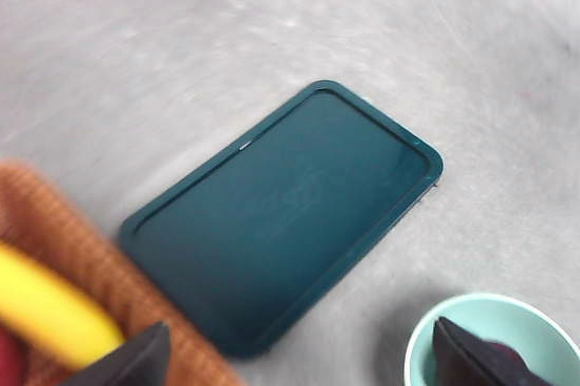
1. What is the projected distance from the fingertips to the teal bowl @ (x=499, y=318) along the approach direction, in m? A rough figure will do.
Approx. 0.20m.
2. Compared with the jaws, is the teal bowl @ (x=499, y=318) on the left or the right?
Right.
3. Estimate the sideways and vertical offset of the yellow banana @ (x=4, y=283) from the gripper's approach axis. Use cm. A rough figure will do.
20cm to the left, 8cm down.
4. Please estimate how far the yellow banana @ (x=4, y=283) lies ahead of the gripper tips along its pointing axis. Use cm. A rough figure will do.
Approx. 18cm.
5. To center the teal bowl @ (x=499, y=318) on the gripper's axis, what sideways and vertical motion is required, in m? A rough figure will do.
0.14m to the right, 0.12m down.
